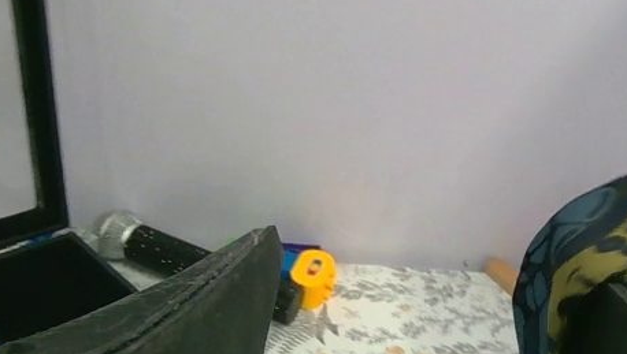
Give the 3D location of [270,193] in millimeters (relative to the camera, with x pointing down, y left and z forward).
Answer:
(18, 44, 665)

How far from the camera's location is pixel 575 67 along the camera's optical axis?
592 millimetres

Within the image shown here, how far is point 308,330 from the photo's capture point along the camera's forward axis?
0.593 m

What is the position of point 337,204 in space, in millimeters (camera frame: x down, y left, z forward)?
(31, -29, 672)

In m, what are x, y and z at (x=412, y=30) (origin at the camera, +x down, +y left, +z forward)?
(-0.145, -0.099, 0.574)

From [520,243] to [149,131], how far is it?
0.445 meters

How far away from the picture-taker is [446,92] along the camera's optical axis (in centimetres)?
60.7

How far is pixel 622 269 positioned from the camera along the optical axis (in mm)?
107

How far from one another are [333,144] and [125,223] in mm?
226

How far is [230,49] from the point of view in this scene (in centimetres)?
58.5

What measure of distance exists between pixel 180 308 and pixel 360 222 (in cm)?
59.2

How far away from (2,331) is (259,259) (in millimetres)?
449

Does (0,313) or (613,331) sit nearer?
(613,331)

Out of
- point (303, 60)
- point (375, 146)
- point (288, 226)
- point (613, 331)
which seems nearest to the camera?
point (613, 331)

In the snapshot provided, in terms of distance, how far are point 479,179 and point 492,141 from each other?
5.0cm

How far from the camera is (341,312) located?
2.040 ft

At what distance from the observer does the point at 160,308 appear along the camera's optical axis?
0.097 metres

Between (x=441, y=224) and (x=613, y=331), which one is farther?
(x=441, y=224)

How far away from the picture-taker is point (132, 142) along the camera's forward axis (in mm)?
634

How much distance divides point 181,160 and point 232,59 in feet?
0.409

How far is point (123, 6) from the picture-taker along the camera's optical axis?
566 millimetres

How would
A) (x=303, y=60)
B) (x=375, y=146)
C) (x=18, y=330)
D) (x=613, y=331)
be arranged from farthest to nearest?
(x=375, y=146)
(x=303, y=60)
(x=18, y=330)
(x=613, y=331)

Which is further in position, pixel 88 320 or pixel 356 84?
pixel 356 84
